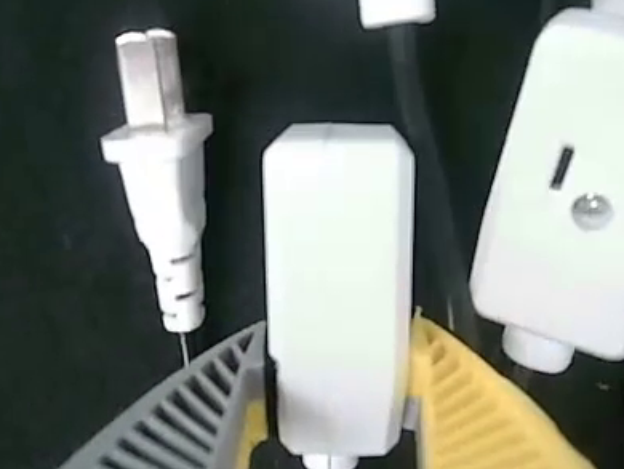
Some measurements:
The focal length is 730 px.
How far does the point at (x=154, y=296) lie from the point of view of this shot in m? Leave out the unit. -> 0.138
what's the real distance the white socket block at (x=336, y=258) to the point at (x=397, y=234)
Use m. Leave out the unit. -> 0.010
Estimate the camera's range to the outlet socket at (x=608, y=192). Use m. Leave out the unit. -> 0.103
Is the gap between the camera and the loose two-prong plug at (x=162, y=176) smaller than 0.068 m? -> No
